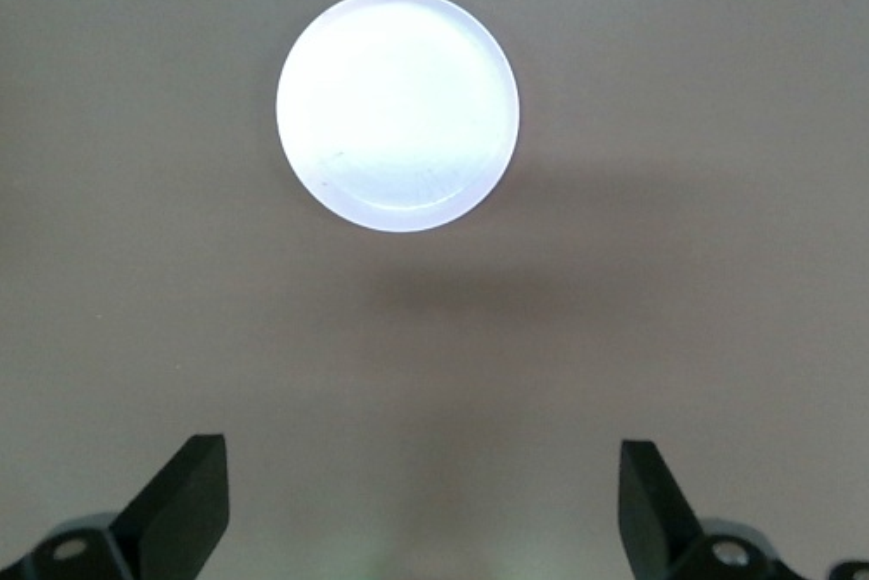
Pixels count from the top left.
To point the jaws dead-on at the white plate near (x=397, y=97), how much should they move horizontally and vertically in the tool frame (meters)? Left 0.045 m, up 0.106 m.
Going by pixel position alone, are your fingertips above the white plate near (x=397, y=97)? No.
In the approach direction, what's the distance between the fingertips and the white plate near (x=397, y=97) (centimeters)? 37.2 cm.
